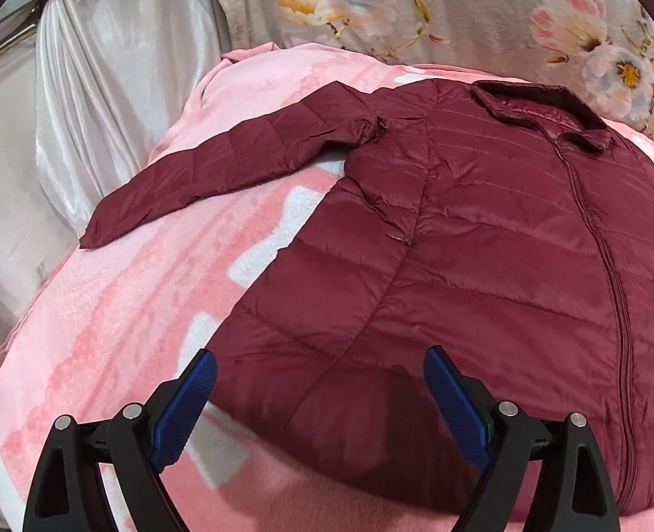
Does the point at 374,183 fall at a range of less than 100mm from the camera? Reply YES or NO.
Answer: NO
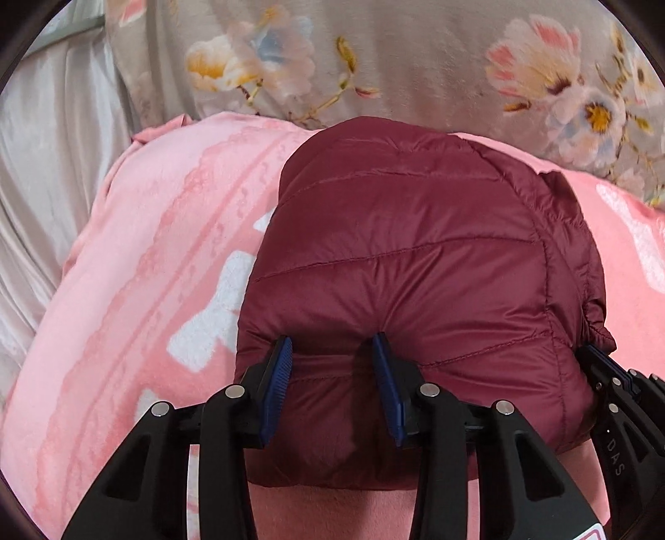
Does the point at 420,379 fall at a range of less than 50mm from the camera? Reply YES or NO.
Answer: NO
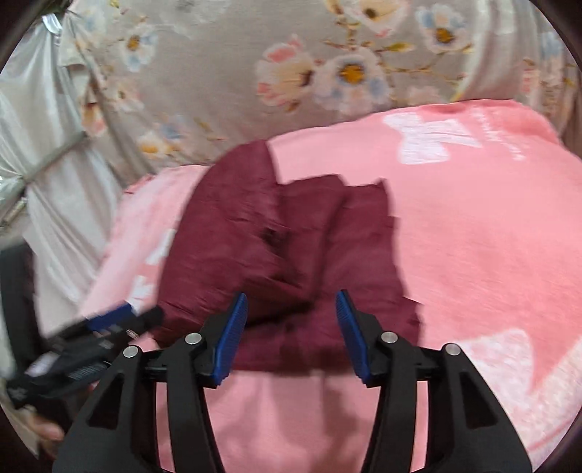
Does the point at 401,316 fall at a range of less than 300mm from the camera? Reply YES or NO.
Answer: YES
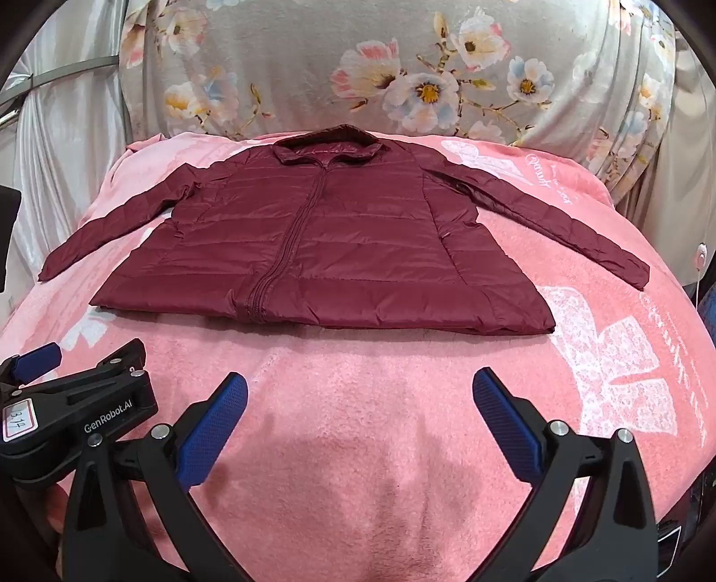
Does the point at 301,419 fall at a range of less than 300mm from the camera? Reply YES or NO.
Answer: YES
